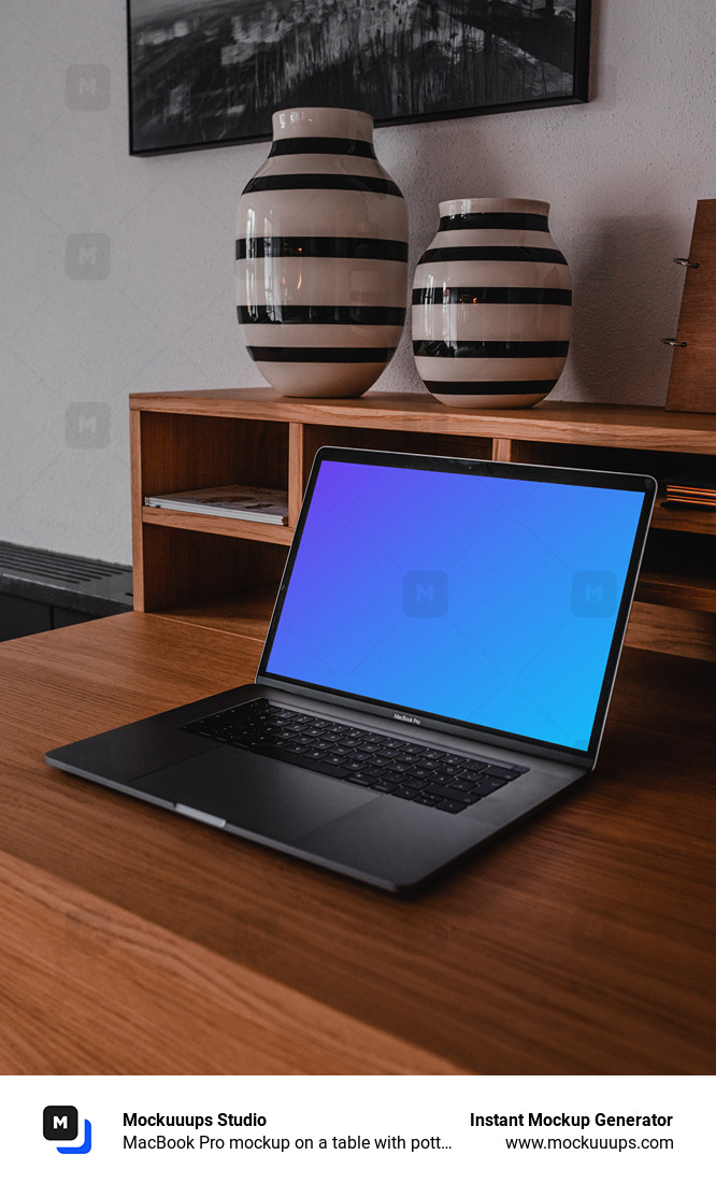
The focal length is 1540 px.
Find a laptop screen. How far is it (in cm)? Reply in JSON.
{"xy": [458, 592], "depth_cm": 127.0}
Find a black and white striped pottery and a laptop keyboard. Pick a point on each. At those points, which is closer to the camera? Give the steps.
Black and white striped pottery: at (320, 256), depth ~ 150.5 cm
Laptop keyboard: at (359, 755), depth ~ 118.4 cm
Depths: 118.4 < 150.5
Closer: laptop keyboard
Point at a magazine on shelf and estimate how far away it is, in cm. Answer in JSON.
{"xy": [229, 503], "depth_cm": 162.9}
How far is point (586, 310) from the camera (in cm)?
163.0
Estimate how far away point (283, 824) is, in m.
1.070
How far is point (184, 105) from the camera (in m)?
1.941
